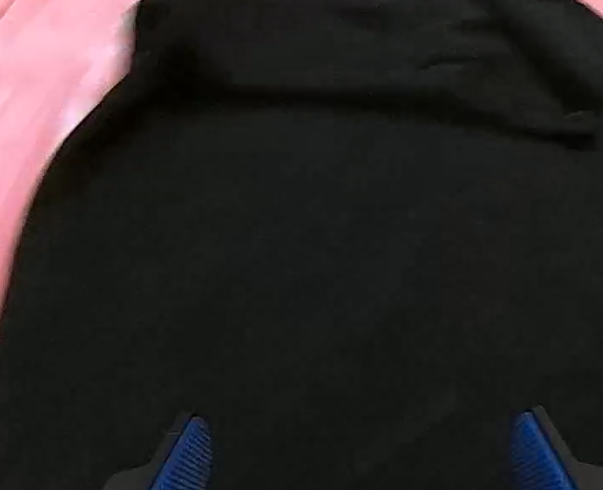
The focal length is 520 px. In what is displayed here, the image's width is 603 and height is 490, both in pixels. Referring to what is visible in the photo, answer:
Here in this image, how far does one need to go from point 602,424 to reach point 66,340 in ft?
0.561

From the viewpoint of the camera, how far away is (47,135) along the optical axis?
0.215m

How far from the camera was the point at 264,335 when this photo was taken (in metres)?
0.150

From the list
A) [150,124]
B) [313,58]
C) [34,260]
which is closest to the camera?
[34,260]

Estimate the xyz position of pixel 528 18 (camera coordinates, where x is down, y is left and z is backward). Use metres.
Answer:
(-0.149, -0.140, -0.292)

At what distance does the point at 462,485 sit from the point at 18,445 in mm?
126

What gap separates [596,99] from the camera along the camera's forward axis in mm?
251

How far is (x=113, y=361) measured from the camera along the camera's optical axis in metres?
0.142

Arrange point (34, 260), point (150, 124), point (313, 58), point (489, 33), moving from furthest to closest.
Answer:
1. point (489, 33)
2. point (313, 58)
3. point (150, 124)
4. point (34, 260)

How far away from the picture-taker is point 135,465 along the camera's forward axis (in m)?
0.126

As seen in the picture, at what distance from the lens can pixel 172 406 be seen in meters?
0.136

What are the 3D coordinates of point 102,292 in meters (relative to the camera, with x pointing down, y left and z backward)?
(0.014, 0.062, -0.153)

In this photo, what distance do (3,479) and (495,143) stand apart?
21.9cm

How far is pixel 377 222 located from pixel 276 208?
3.4 cm

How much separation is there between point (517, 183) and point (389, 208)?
60 mm

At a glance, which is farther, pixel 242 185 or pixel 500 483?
pixel 242 185

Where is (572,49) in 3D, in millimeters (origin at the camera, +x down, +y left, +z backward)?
(-126, -164, -279)

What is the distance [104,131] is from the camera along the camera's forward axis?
0.617 feet

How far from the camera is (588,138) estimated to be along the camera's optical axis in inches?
8.90

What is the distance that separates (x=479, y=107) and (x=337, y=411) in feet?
0.506

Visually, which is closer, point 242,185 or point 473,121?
point 242,185

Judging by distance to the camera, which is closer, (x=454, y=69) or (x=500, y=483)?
(x=500, y=483)

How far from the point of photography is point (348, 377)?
0.145 metres
